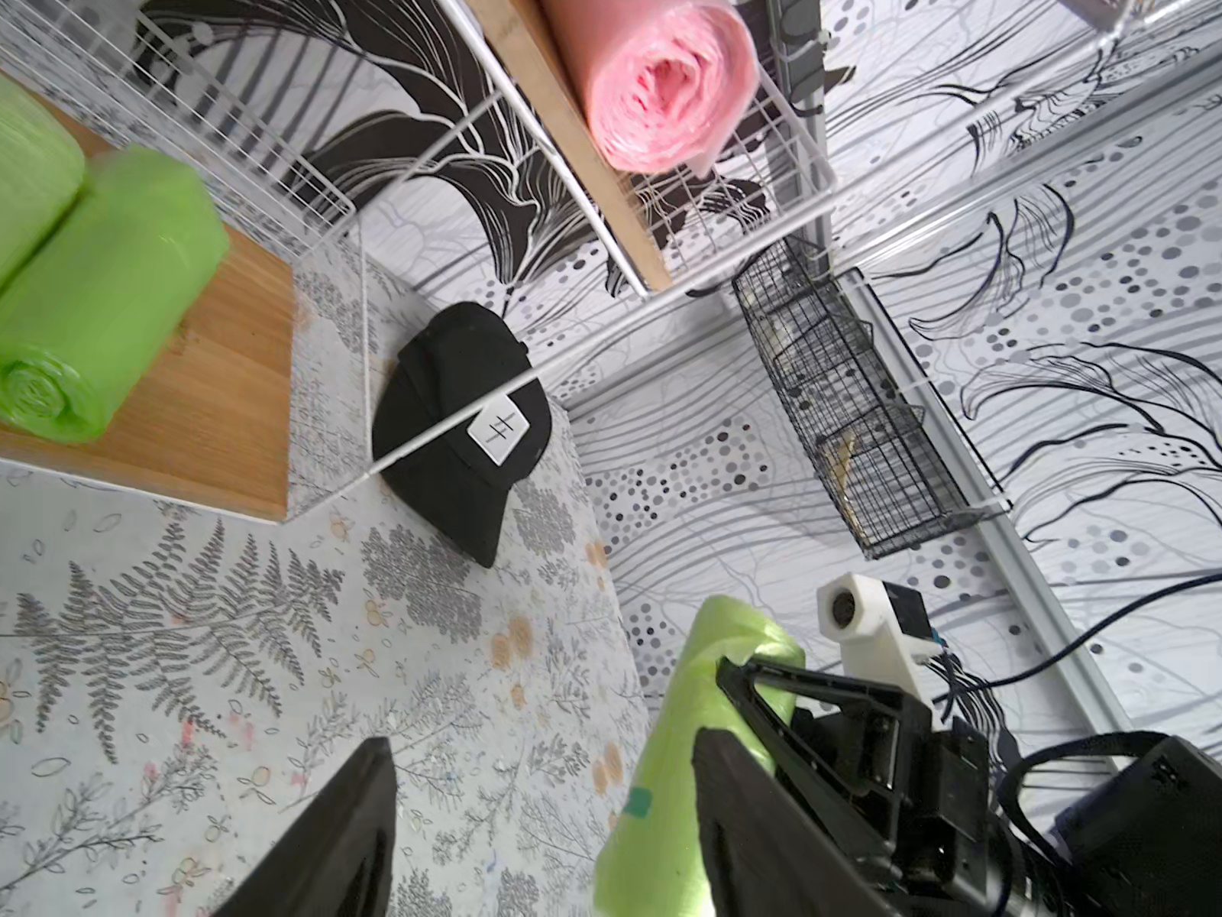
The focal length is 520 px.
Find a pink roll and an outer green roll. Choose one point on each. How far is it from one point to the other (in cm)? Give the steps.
Pink roll: pixel (661, 59), depth ≈ 14.9 cm
Outer green roll: pixel (60, 348), depth ≈ 18.9 cm
Gap across the image ≈ 22.4 cm
Depth gap = 18.9 − 14.9 = 4.0 cm
Straight-line distance = √(gap across the image² + depth gap²) = √(22.4² + 4.0²) = 22.8 cm
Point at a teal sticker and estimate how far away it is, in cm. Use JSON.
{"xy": [641, 797], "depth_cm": 21.5}
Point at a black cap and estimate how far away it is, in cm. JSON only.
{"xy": [452, 479], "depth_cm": 44.6}
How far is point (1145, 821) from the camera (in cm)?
20.0
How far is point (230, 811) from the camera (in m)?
0.232
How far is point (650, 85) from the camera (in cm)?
16.0
